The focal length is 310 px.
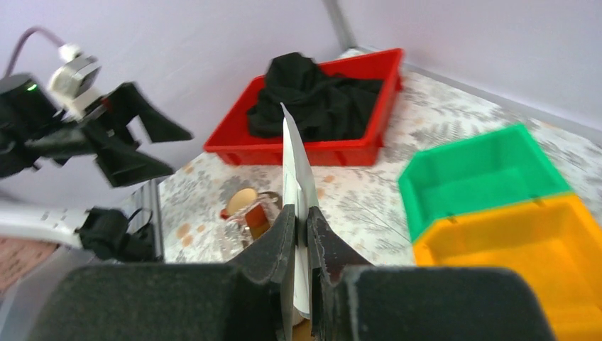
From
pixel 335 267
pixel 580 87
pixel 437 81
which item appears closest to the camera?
pixel 335 267

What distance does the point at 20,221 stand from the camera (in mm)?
559

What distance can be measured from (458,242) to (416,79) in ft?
1.424

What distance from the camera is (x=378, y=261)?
17.76 inches

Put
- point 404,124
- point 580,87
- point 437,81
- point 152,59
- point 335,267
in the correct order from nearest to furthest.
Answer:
point 335,267
point 580,87
point 404,124
point 437,81
point 152,59

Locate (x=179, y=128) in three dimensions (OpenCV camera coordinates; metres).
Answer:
(-0.199, -0.072, 0.490)

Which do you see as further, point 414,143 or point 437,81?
point 437,81

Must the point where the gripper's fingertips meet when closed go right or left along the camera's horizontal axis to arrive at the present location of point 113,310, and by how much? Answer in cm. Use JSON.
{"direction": "left", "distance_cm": 1.9}

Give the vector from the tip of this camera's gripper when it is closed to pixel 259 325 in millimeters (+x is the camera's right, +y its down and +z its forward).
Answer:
(-6, 5, -103)

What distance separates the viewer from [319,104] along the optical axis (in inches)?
26.51

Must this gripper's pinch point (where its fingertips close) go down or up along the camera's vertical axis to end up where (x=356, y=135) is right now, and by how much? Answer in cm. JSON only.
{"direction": "up", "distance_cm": 9.1}

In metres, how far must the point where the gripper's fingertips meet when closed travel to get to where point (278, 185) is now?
0.508

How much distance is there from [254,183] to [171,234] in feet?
0.747

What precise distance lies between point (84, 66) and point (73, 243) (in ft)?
1.225

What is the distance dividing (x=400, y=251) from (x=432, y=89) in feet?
1.229

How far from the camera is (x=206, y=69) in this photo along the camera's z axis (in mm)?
834

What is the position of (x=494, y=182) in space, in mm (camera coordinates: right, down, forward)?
(280, 13, 448)

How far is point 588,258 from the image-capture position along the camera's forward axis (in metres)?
0.313

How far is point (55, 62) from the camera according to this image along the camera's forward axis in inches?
27.21

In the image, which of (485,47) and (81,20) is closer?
(485,47)

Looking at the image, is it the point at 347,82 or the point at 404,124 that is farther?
the point at 347,82

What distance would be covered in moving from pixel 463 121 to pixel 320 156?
26.8cm

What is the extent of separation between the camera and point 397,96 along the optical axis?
2.220ft

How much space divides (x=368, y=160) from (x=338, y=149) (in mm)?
63

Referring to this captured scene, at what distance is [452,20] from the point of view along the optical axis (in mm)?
551

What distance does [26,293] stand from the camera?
2.668ft

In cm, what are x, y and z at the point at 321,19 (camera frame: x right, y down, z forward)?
(5.3, -45.4, 89.8)
